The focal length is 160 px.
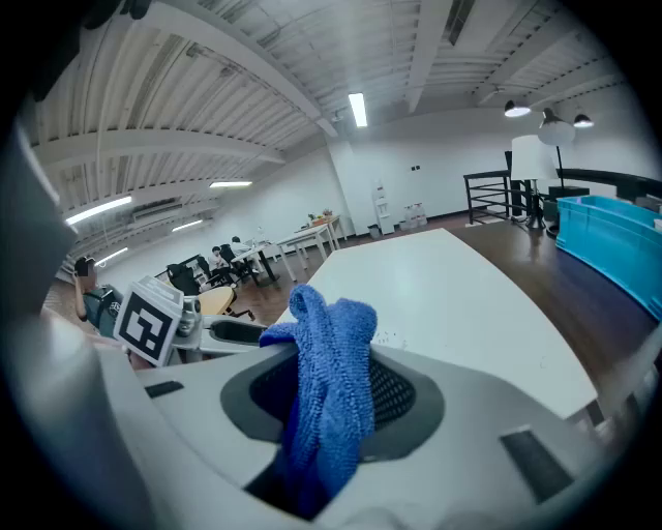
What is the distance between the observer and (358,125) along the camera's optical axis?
2398 millimetres

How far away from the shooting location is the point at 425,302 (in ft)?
0.990

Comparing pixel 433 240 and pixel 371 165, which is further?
pixel 371 165

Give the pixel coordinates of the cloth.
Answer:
(334,341)

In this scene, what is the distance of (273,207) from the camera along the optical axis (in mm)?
4452

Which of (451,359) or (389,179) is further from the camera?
(389,179)

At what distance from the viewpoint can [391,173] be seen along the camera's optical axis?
129.70 inches

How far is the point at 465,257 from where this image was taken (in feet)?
1.290

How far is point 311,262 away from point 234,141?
10.129 feet

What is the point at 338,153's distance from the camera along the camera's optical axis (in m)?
3.367

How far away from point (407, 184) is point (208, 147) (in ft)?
13.558

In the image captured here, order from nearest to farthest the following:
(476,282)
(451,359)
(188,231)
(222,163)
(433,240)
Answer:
(451,359)
(476,282)
(433,240)
(222,163)
(188,231)

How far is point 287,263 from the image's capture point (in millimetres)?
2887

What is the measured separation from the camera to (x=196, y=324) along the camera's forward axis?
15.3 centimetres

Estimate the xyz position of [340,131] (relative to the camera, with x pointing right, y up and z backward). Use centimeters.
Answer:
(20.6, 314.3, -312.1)

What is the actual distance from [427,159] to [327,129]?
2.354 metres

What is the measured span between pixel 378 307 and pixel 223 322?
30.4 cm

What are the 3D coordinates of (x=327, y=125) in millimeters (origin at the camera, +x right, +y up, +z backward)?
(-98, 2736, -2540)
